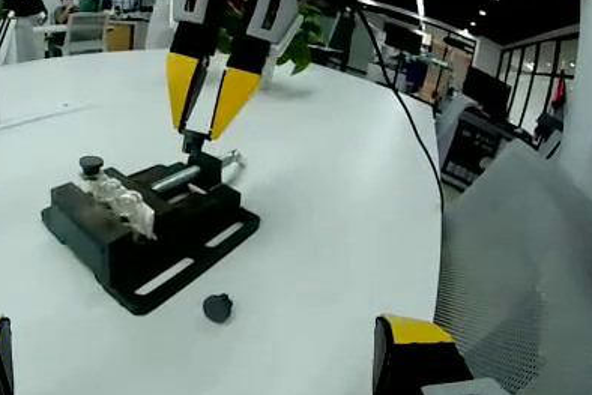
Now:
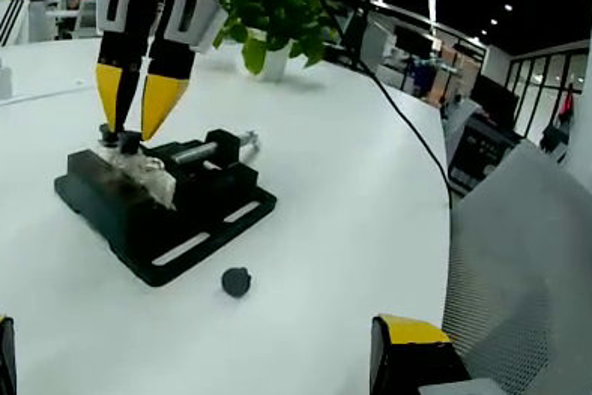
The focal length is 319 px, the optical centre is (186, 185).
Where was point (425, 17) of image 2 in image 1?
[414, 12]
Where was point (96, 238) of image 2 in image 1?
[82, 269]
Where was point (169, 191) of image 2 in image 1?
[148, 222]
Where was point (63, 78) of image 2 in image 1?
[52, 100]
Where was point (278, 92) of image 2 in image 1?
[264, 102]
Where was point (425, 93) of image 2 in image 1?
[418, 89]
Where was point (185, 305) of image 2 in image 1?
[169, 333]
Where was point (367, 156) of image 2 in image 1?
[356, 164]
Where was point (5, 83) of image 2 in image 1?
out of view
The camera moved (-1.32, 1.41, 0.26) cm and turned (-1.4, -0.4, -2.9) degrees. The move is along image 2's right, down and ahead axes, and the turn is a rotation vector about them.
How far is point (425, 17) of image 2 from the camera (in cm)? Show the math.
In image 1: (414, 12)
Lens distortion: too large to triangulate
Estimated depth ≈ 379.9 cm
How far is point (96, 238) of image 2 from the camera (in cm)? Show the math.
In image 1: (82, 269)
Lens distortion: too large to triangulate
Estimated depth ≈ 21.6 cm
